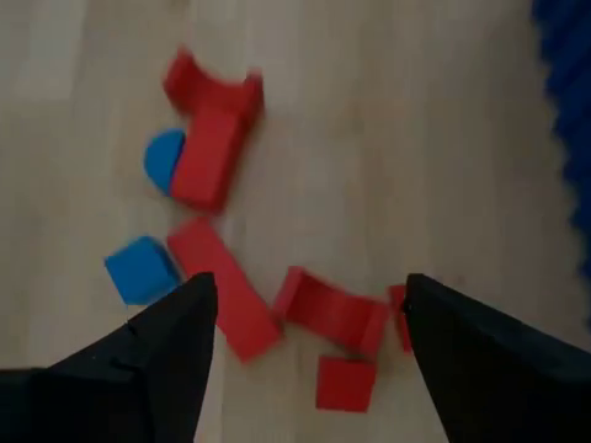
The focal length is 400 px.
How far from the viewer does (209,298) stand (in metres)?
0.094

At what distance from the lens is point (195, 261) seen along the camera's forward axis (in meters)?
0.243

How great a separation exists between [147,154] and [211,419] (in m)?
0.165

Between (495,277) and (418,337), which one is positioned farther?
(495,277)

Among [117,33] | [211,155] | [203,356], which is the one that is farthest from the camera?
[117,33]

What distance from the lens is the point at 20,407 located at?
0.034 m

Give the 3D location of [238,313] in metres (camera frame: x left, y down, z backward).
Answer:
(0.034, 0.054, -0.235)

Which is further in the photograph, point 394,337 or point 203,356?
point 394,337

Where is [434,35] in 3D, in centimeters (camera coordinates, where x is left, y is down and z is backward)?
(-10.3, -13.9, -30.5)

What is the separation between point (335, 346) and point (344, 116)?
15.7 centimetres

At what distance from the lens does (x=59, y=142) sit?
0.278 m

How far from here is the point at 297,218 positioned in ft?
0.876

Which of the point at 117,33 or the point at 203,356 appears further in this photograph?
the point at 117,33

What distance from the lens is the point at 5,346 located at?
0.791ft

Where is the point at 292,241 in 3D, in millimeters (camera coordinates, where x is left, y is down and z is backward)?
(3, 13, -263)

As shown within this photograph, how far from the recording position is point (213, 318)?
9.8 centimetres

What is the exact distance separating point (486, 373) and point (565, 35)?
0.984 ft

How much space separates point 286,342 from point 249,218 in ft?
0.273

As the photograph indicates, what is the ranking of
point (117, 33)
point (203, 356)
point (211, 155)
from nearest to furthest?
1. point (203, 356)
2. point (211, 155)
3. point (117, 33)

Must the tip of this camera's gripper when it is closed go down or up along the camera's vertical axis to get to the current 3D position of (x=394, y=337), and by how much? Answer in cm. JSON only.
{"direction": "down", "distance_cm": 5.2}

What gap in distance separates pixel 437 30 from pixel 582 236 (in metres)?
0.176

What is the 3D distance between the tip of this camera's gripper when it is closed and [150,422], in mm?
56

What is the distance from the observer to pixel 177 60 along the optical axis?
262 mm

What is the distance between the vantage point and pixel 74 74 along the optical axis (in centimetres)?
29.2

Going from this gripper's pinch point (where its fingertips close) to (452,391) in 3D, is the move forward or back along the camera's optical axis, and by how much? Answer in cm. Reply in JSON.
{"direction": "back", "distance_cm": 2.6}

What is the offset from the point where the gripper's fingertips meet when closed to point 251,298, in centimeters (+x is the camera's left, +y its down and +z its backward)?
(2.9, 2.7, -12.8)

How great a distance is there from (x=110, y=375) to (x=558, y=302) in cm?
27.7
